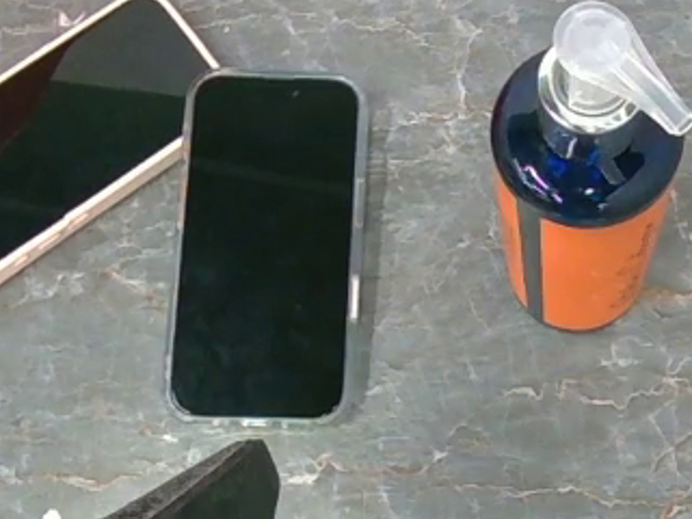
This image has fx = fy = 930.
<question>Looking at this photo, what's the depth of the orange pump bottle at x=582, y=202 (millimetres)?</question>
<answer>254 millimetres</answer>
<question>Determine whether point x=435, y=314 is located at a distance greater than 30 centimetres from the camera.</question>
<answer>yes</answer>
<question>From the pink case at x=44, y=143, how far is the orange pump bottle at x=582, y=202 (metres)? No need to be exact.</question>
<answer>0.27 metres</answer>
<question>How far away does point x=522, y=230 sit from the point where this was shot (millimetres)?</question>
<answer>290 millimetres</answer>
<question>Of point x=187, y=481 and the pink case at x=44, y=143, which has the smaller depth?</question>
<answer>point x=187, y=481</answer>
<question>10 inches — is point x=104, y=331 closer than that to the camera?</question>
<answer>no</answer>
